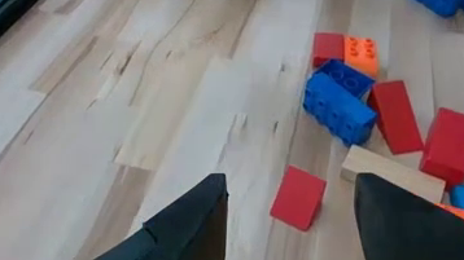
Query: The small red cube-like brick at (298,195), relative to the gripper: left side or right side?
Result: Right
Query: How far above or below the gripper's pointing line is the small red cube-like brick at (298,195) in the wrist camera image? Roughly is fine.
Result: Down 101 millimeters
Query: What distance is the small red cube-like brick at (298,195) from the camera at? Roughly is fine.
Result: 308 millimeters
